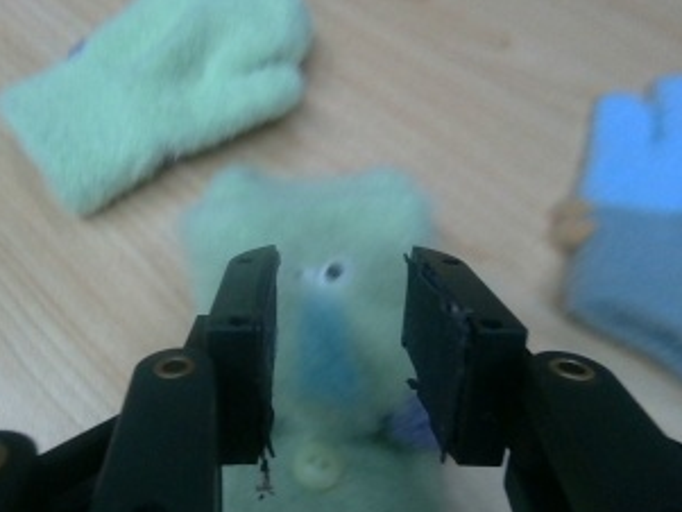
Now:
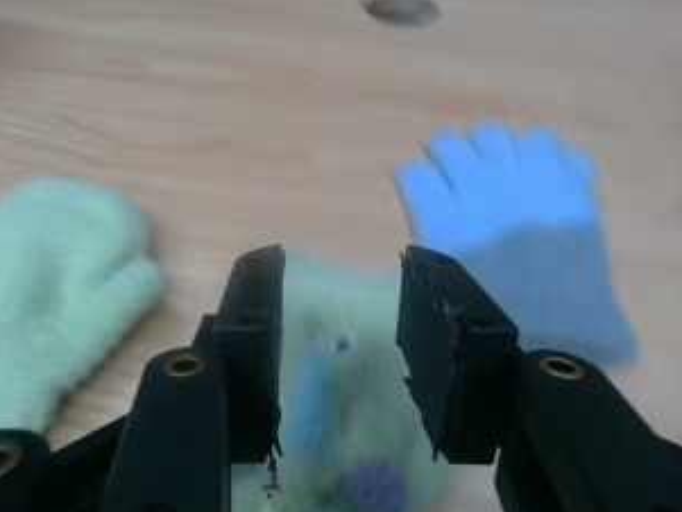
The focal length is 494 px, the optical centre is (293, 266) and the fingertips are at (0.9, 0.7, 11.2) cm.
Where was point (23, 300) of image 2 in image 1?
[168, 57]
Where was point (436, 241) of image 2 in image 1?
[602, 184]
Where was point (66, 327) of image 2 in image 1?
[195, 98]
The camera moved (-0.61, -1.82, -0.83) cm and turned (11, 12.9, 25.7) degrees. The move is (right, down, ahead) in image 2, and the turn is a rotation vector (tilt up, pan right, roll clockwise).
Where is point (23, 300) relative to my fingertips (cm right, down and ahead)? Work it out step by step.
In image 1: (168, 57)
Lens distortion: small
Corrected for the turn = (168, 57) rotated by (-11, -12.9, -25.7) degrees = (-11, 246)
Disparity in y = 246 - 300 = -54 px
Pixels from centre = 246 - 266 = -20 px
Depth = (focal length · move down - pixels from centre · move ahead) / disparity = (494 · (-1.82) - (-20) · (-0.83)) / (-54) = (-899.08 - 16.6) / (-54) = -915.68 / (-54) = 17.0 cm
Right of the camera = (x - centre x) · depth / focal length = (23 - 293) · 17.0 / 494 = -9.3 cm
Down from the camera = (y - centre y) · depth / focal length = (300 - 266) · 17.0 / 494 = 1.2 cm
Offset = (right, down, depth) - fingertips = (-9.3, 1.2, 17.0) - (0.9, 0.7, 11.2) = (-10.2, 0.5, 5.8) cm
Between the fingers? no
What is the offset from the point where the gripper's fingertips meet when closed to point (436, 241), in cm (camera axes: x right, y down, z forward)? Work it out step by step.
In image 1: (602, 184)
Lens distortion: small
Corrected for the turn = (602, 184) rotated by (-11, -12.9, -25.7) degrees = (424, 193)
Disparity in y = 193 - 241 = -48 px
Pixels from centre = 193 - 266 = -73 px
Depth = (focal length · move down - pixels from centre · move ahead) / disparity = (494 · (-1.82) - (-73) · (-0.83)) / (-48) = (-899.08 - 60.59) / (-48) = -959.67 / (-48) = 20.0 cm
Right of the camera = (x - centre x) · depth / focal length = (436 - 293) · 20.0 / 494 = 5.8 cm
Down from the camera = (y - centre y) · depth / focal length = (241 - 266) · 20.0 / 494 = -1.0 cm
Offset = (right, down, depth) - fingertips = (5.8, -1.0, 20.0) - (0.9, 0.7, 11.2) = (4.9, -1.7, 8.8) cm
Between the fingers? no
